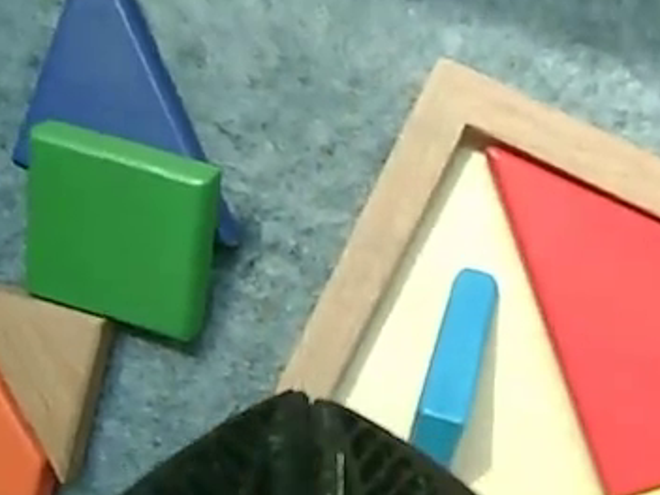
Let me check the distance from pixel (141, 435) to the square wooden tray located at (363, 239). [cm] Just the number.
6.2
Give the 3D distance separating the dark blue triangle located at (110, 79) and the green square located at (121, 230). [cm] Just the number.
3.0
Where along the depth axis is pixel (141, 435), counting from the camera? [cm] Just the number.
17.5
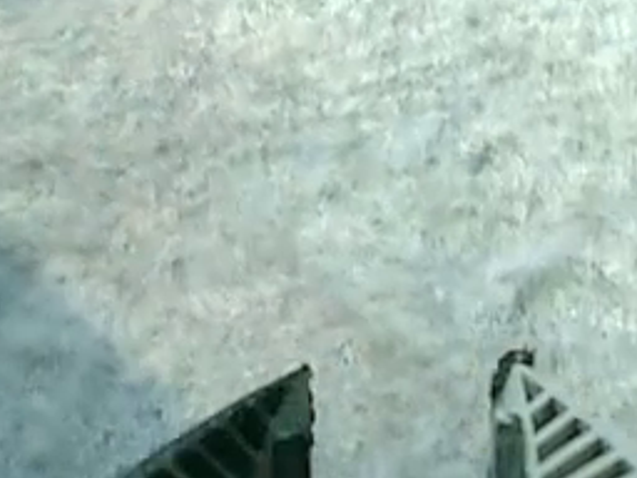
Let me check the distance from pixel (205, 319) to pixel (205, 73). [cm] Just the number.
5.3
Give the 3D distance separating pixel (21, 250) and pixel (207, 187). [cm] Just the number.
3.8
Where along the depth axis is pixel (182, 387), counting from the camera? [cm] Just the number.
19.0
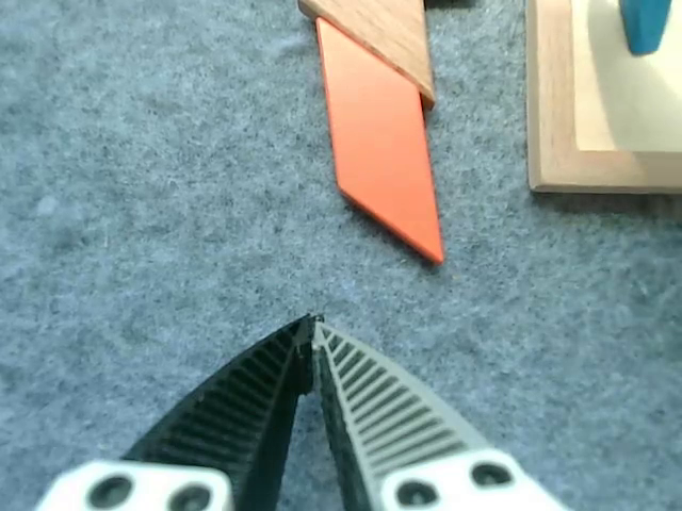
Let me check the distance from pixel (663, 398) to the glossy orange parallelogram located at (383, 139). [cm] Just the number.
10.4
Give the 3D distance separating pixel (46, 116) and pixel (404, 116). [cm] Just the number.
10.2
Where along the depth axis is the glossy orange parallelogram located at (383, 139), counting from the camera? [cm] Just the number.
12.8
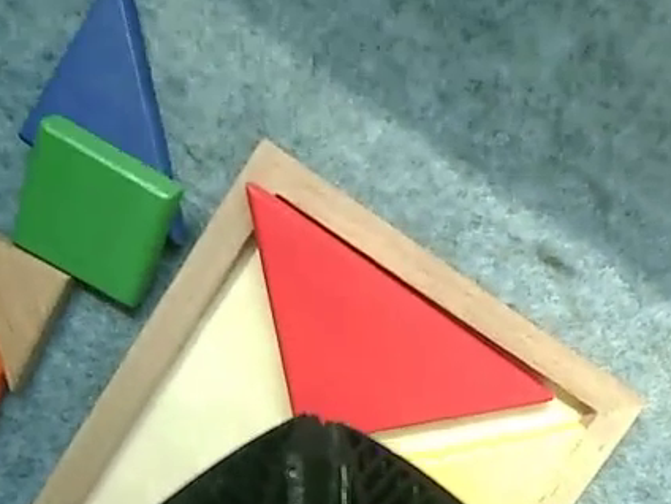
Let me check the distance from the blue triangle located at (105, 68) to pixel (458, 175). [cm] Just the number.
9.2
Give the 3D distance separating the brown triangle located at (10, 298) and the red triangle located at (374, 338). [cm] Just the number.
9.3
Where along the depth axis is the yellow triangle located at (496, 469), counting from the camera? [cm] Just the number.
18.5
